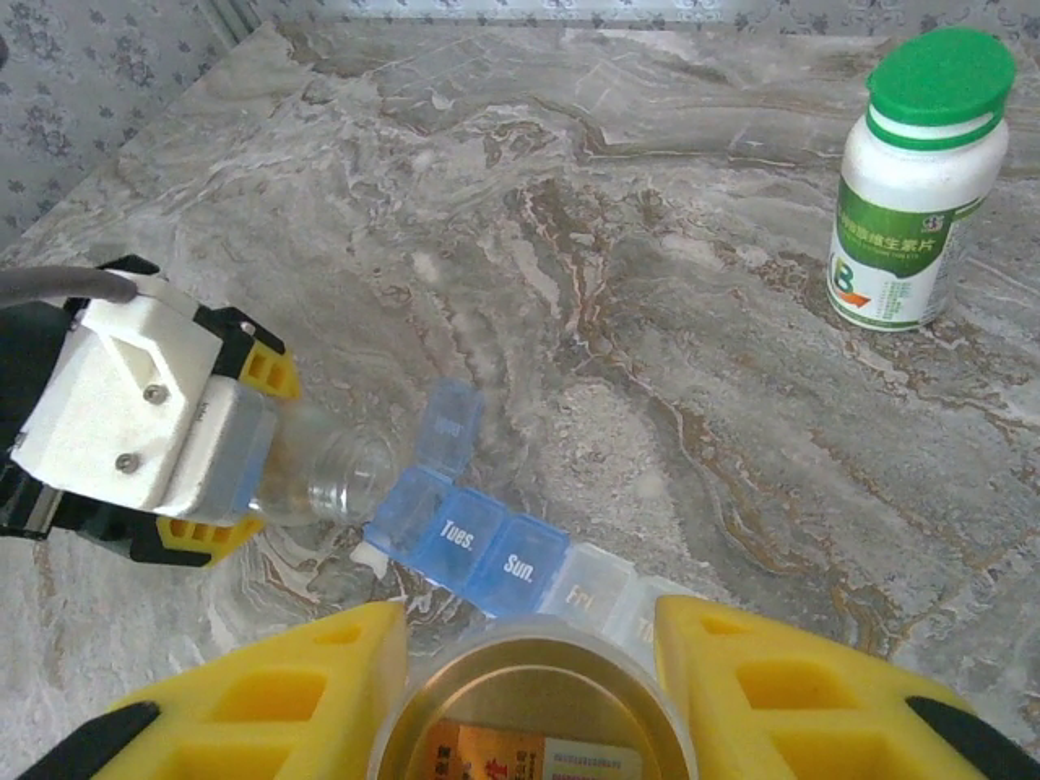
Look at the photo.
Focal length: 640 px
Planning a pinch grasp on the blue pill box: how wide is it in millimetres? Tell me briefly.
Best guess: 28 mm.
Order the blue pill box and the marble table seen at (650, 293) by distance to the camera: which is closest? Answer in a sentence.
The blue pill box is closer.
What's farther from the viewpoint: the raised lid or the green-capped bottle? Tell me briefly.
The raised lid, by depth.
